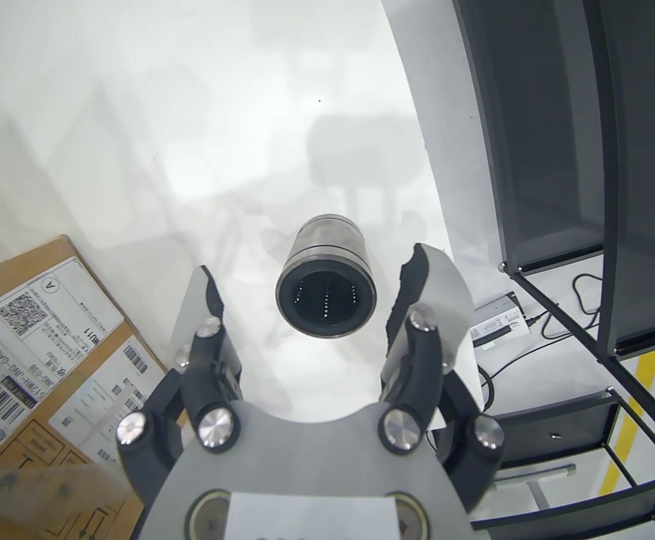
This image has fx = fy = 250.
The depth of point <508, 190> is 0.65 m.
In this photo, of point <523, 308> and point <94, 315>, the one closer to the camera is point <94, 315>.
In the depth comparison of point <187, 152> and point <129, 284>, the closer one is point <187, 152>.
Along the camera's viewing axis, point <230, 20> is 0.13 m out.
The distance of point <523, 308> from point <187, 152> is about 1.07 m.
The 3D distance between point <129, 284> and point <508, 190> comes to 0.86 m.
